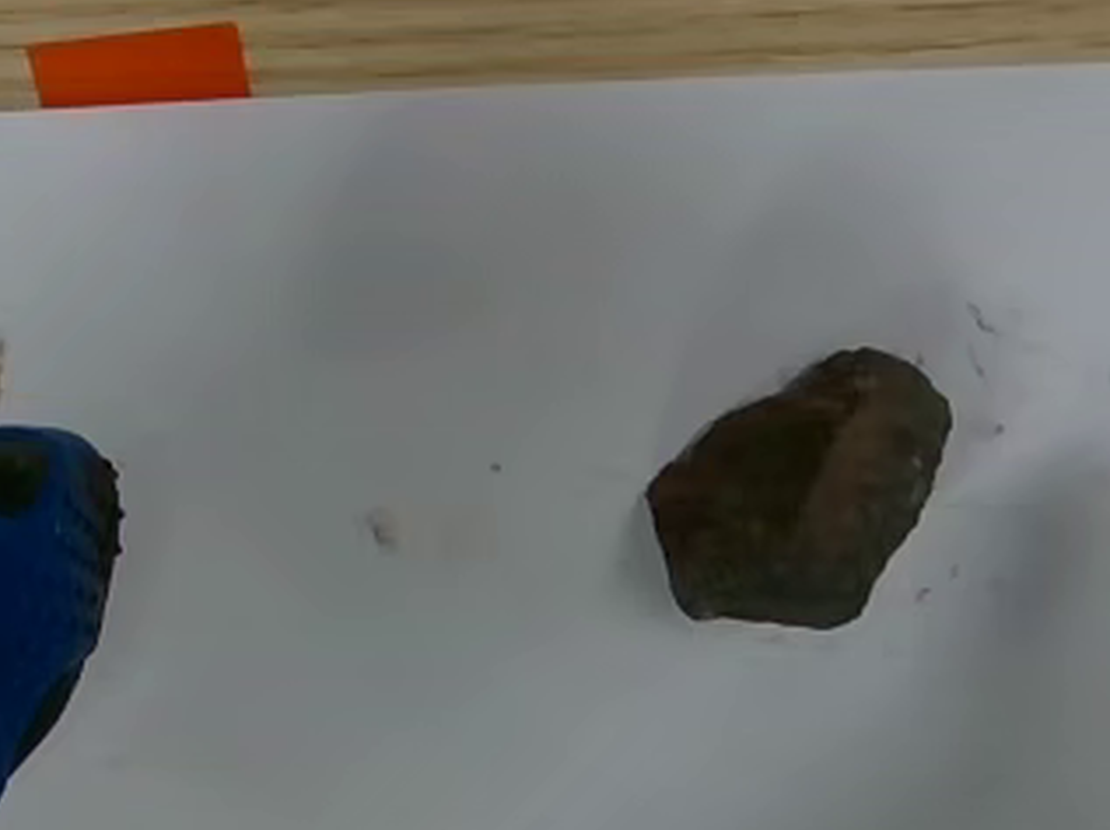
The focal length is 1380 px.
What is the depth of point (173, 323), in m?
0.140
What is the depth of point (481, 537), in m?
0.148
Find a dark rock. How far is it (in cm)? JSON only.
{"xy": [786, 509], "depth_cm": 12.8}
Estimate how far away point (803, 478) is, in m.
0.128
